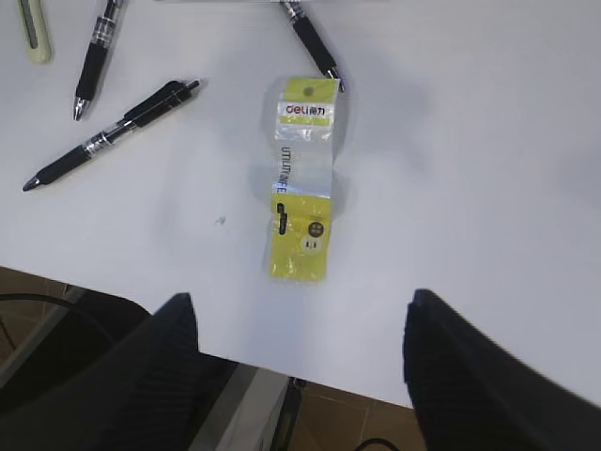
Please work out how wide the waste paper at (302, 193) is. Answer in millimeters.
36 millimeters.

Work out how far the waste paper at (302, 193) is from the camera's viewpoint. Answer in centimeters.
30.1 centimeters.

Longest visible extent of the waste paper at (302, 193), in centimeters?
13.9 centimeters.

